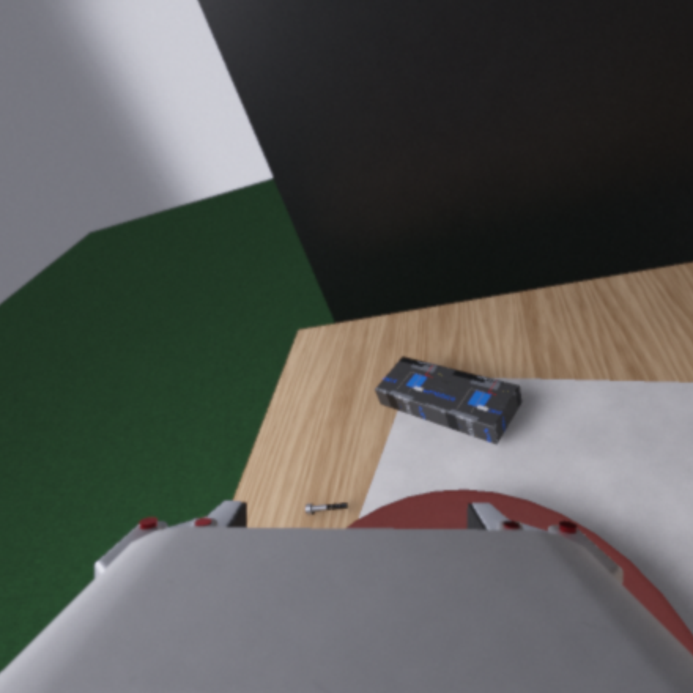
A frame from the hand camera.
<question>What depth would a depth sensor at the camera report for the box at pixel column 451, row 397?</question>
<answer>37.7 centimetres</answer>
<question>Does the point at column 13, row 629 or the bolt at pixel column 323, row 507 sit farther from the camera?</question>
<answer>the point at column 13, row 629</answer>
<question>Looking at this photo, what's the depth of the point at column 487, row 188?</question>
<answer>56.2 centimetres</answer>
